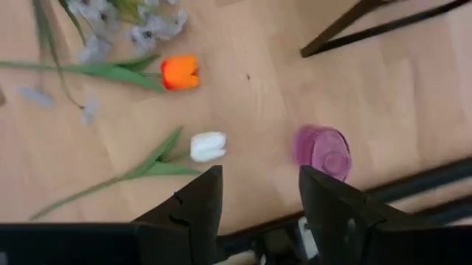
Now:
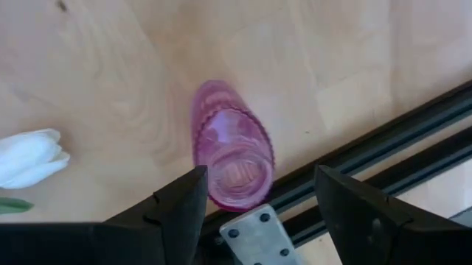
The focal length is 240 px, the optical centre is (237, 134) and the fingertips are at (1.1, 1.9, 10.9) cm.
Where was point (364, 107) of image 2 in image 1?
[400, 159]
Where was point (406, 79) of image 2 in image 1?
[428, 143]
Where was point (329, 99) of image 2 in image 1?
[376, 148]
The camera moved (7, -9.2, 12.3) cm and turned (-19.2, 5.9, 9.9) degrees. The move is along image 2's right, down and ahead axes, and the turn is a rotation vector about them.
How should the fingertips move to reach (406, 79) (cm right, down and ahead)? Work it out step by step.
In image 1: (428, 143)
Lens distortion: small
Corrected for the turn = (428, 143) rotated by (19.2, -5.9, -9.9) degrees = (393, 32)
Shift in y = 32 - 79 = -47 px
Pixels from centre = 32 - 134 = -102 px
Depth = (focal length * move down - pixels from centre * move ahead) / shift = (240 * (-9.2) - (-102) * 12.3) / (-47) = (-2208 - (-1254.6)) / (-47) = -953.4 / (-47) = 20.3 cm
Right of the camera ≈ 14.5 cm
Down from the camera ≈ -4.8 cm
Offset = (right, down, depth) - fingertips = (14.5, -4.8, 20.3) - (1.1, 1.9, 10.9) = (13.4, -6.7, 9.4) cm
If I closed now, would that point be between the fingertips? no
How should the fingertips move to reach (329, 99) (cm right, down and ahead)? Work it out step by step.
In image 1: (376, 148)
Lens distortion: small
Corrected for the turn = (376, 148) rotated by (19.2, -5.9, -9.9) degrees = (344, 45)
Shift in y = 45 - 99 = -54 px
Pixels from centre = 45 - 134 = -89 px
Depth = (focal length * move down - pixels from centre * move ahead) / shift = (240 * (-9.2) - (-89) * 12.3) / (-54) = (-2208 - (-1094.7)) / (-54) = -1113.3 / (-54) = 20.6 cm
Right of the camera = (x - centre x) * depth / focal length = (329 - 237) * 20.6 / 240 = 7.9 cm
Down from the camera = (y - centre y) * depth / focal length = (99 - 134) * 20.6 / 240 = -3.0 cm
Offset = (right, down, depth) - fingertips = (7.9, -3.0, 20.6) - (1.1, 1.9, 10.9) = (6.8, -4.9, 9.7) cm
If I closed now, would that point be between the fingertips? no
